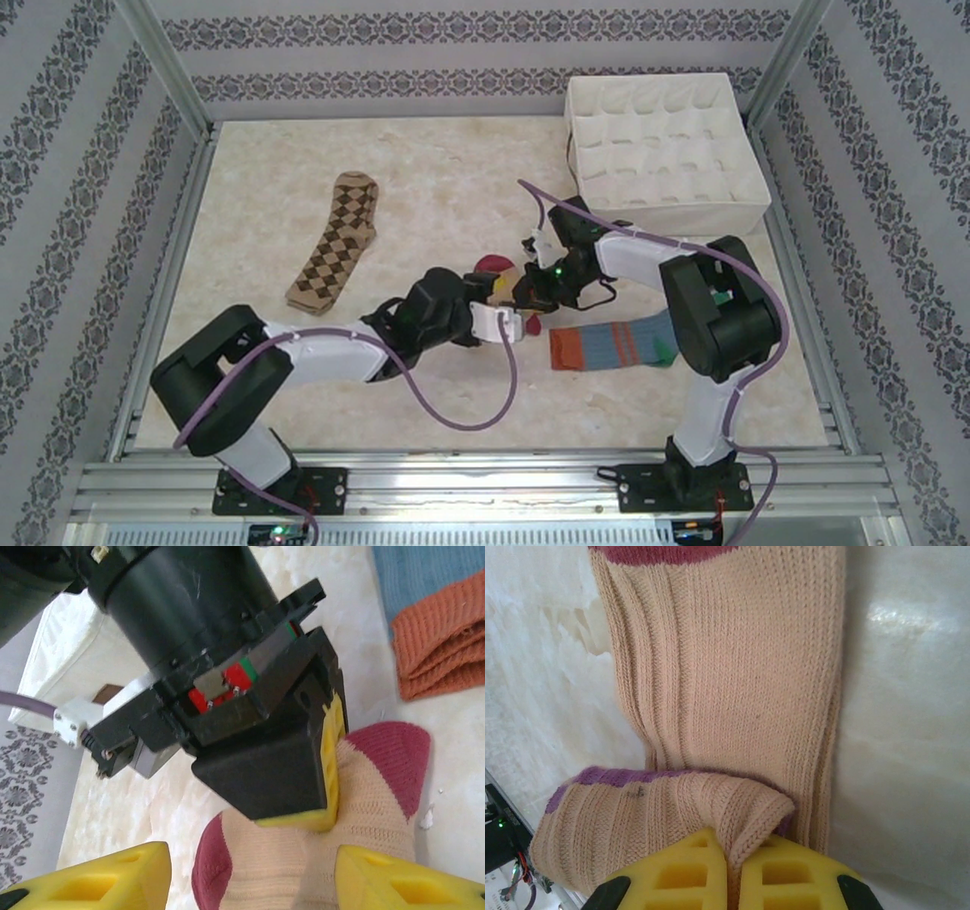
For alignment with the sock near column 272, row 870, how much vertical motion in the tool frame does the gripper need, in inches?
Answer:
down by 2.8
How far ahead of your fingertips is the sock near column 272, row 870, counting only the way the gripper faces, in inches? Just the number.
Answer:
2.4
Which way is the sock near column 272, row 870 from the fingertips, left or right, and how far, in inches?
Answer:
right by 0.4
